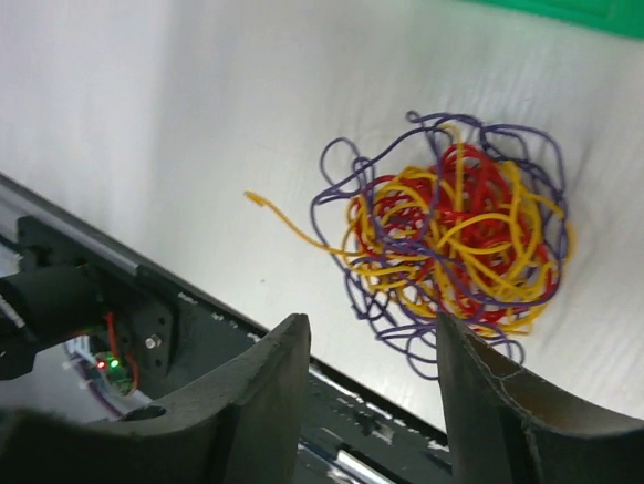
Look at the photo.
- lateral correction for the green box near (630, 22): Right: 9.0 centimeters
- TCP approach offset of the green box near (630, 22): 8.8 centimeters
